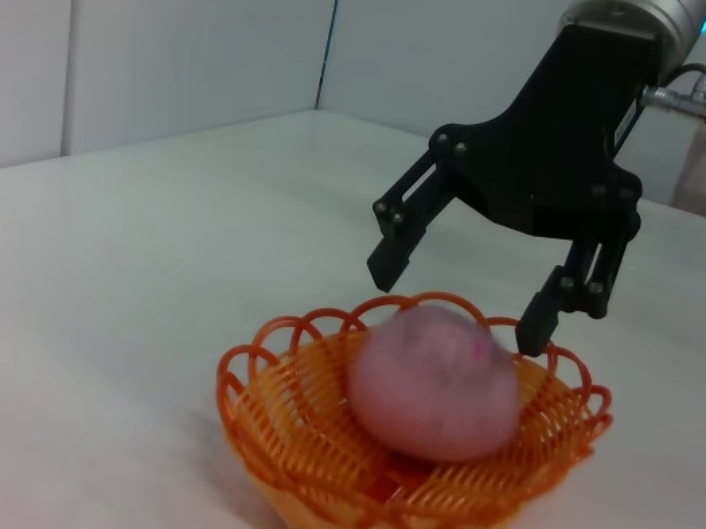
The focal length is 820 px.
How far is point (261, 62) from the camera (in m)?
0.728
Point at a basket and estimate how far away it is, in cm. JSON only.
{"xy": [295, 438], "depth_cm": 28.6}
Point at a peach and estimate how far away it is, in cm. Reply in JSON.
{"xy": [432, 382], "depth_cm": 27.8}
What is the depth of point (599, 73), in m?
0.306
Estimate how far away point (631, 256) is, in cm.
58.2
